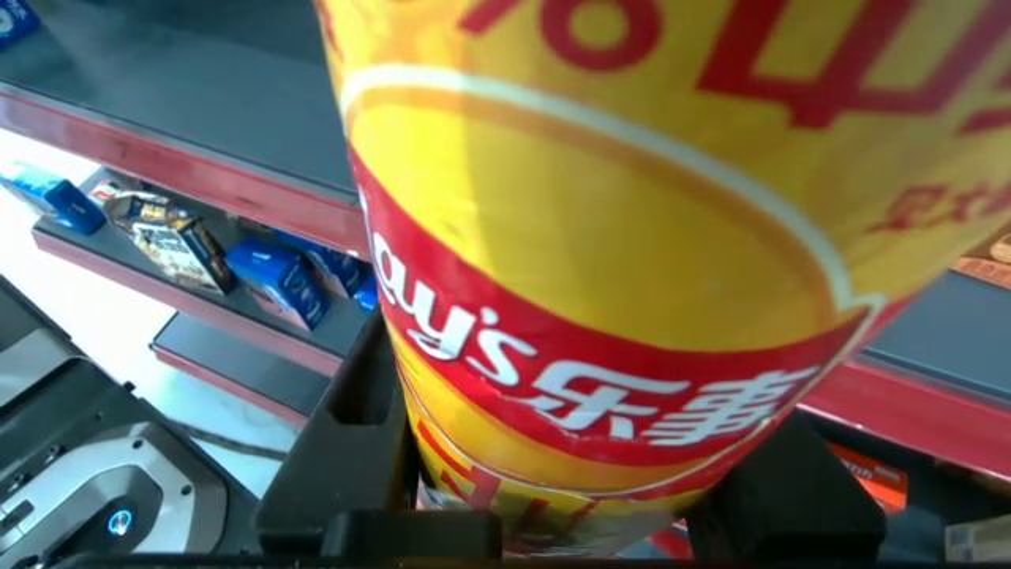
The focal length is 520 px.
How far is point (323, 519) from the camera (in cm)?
7.1
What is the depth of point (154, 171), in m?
0.426
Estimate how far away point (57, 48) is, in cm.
48.1
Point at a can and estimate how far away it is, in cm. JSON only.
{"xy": [675, 179], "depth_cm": 3.8}
